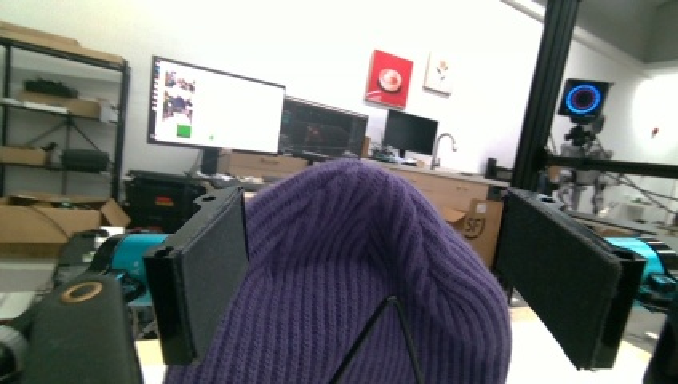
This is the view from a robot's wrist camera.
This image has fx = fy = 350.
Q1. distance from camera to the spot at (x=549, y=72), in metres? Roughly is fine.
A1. 1.3

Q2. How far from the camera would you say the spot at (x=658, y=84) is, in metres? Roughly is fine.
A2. 5.4

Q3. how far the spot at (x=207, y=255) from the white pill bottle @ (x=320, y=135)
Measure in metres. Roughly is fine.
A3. not found

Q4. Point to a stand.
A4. (x=362, y=338)

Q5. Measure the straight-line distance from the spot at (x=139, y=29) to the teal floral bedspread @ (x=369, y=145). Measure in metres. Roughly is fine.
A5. not in frame

